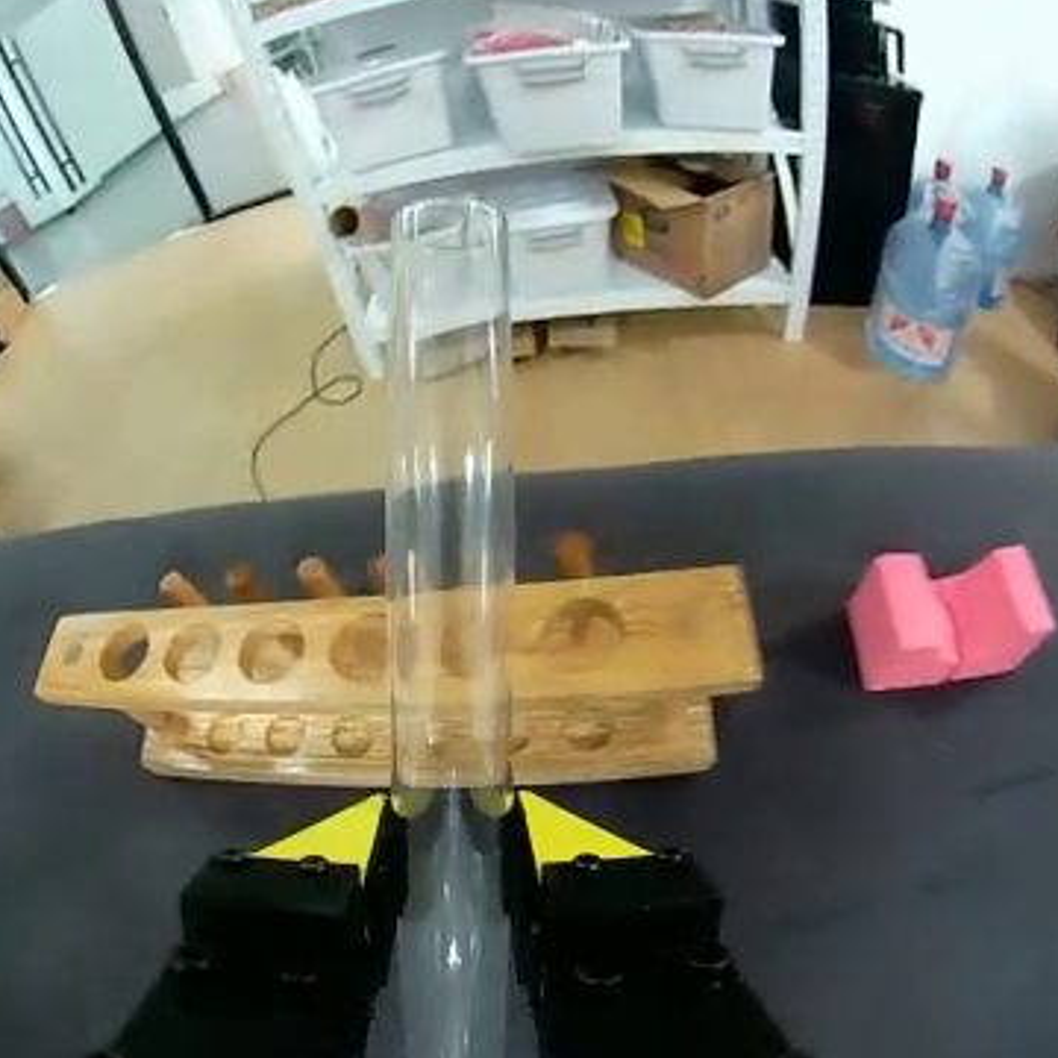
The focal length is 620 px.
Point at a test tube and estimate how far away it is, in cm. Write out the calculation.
Pixel: (454, 477)
Edges: (392, 683), (506, 683)
Apparent span = 506 − 392 = 114 px
Actual span ≈ 2.0 cm
Depth = focal length × actual span ÷ apparent span = 620 × 2.0 ÷ 114 = 10.9 cm
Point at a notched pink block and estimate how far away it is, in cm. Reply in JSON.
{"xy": [897, 618], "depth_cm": 19.0}
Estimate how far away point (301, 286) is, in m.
2.059
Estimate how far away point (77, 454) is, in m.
1.827
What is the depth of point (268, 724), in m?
0.242
